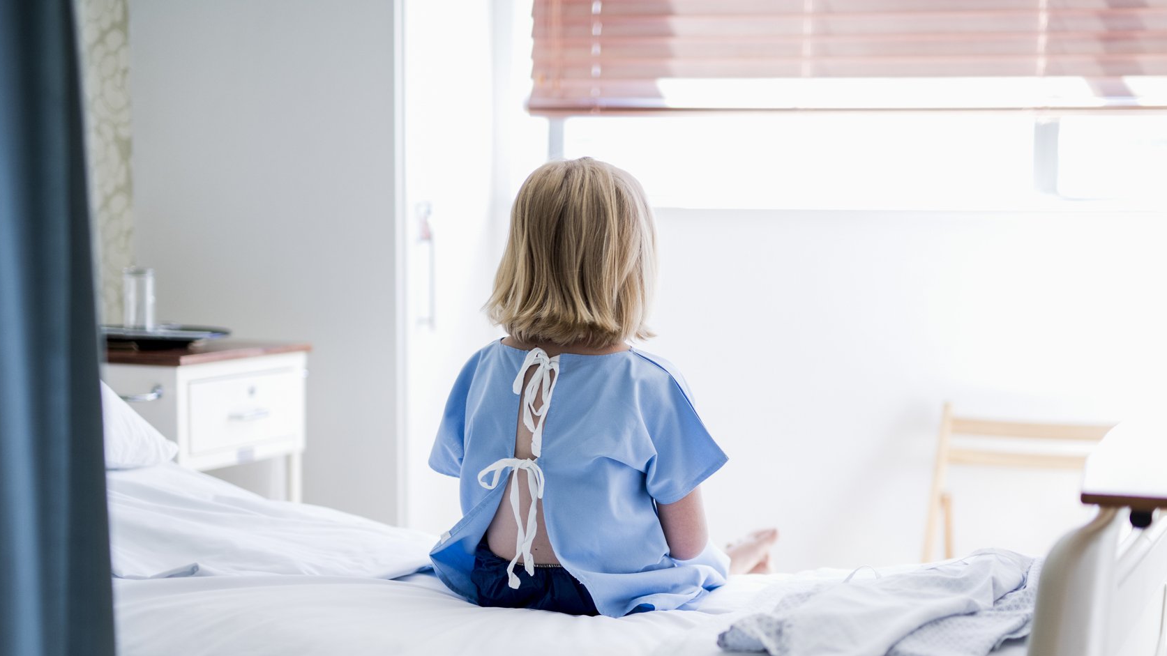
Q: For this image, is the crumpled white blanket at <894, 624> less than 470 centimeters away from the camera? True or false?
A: True
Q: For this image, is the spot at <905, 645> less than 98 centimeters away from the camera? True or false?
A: False
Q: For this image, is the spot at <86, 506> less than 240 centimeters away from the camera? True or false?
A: True
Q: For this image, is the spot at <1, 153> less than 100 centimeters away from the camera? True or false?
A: False
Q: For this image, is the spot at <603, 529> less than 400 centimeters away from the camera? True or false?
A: True
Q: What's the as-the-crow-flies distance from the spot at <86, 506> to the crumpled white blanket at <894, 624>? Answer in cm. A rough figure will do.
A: ~96 centimeters
